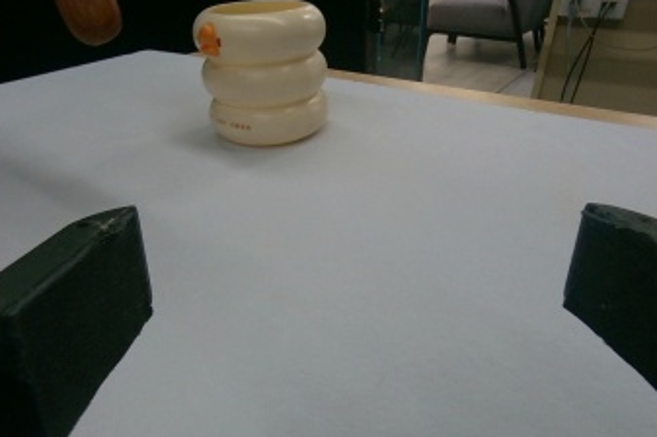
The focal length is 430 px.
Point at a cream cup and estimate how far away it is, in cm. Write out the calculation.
Pixel: (248, 32)
Endpoints: (193, 32), (324, 32)
Apparent size = 324 - 193 = 131 px
Physical size: about 9.7 cm
Distance from the camera = focal length * physical size / apparent size = 430 * 9.7 / 131 = 31.8 cm
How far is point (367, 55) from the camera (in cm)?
160.9
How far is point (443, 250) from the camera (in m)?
0.23
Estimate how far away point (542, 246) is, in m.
0.23
